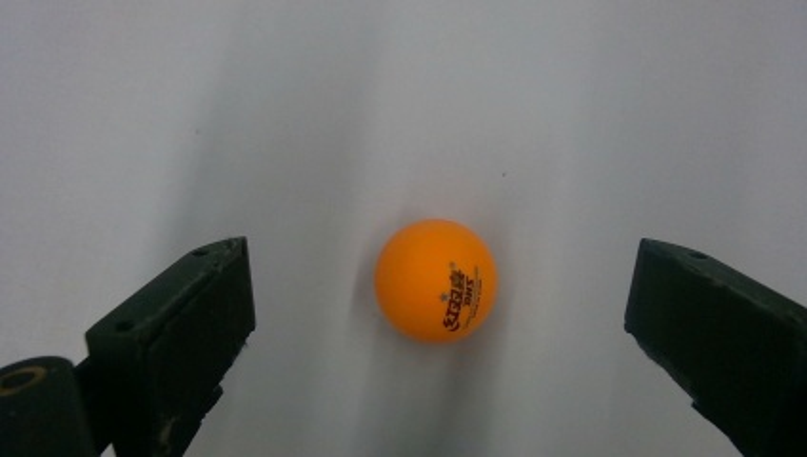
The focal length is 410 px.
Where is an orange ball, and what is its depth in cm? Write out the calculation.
Location: (434, 267)
Endpoints: (435, 219), (435, 341)
Apparent span = 341 - 219 = 122 px
Actual span ≈ 3.8 cm
Distance = focal length × actual span / apparent span = 410 × 3.8 / 122 = 12.8 cm
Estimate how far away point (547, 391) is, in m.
0.15
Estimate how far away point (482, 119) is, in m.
0.17
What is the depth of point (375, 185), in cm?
16.6
